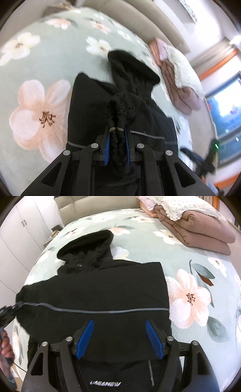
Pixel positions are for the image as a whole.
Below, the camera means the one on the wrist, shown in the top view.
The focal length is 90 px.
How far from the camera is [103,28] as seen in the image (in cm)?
53.2

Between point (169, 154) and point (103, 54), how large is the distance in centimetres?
41.9

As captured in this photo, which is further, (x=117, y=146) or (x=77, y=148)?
(x=77, y=148)

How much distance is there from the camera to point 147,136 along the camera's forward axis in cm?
15.5

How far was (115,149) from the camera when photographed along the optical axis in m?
0.090

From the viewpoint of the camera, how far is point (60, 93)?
0.194m

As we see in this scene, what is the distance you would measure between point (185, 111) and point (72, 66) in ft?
3.522

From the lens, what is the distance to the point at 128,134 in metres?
0.090

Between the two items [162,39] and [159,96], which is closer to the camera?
[159,96]

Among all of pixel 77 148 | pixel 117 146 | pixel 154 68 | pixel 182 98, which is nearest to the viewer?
pixel 117 146

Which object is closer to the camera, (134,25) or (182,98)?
(182,98)

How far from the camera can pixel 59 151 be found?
0.141 meters

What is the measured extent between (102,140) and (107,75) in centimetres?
28.1

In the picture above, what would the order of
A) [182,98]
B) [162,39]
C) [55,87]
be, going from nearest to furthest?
[55,87]
[182,98]
[162,39]

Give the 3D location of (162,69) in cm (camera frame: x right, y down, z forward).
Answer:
(47.4, -36.2, 88.3)

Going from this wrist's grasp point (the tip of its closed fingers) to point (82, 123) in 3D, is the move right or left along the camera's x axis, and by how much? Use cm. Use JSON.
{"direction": "left", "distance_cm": 5.8}

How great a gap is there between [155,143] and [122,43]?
0.667 m

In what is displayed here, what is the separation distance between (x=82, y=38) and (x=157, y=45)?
1049mm

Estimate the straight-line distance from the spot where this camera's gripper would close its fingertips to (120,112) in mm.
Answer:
30

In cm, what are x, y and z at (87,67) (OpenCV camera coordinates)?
(-10.5, -11.7, 28.1)

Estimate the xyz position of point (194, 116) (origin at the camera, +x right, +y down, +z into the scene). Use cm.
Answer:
(137.0, 24.5, 126.0)

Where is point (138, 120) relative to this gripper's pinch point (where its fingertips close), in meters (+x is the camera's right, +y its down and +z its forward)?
(0.034, -0.004, 0.029)

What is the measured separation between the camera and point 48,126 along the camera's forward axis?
14.7 cm

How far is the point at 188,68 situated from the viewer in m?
0.679

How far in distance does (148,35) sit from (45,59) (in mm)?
1351

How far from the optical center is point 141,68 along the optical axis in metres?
0.380

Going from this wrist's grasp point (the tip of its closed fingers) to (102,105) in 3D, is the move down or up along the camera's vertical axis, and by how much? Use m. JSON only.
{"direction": "up", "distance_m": 0.031}
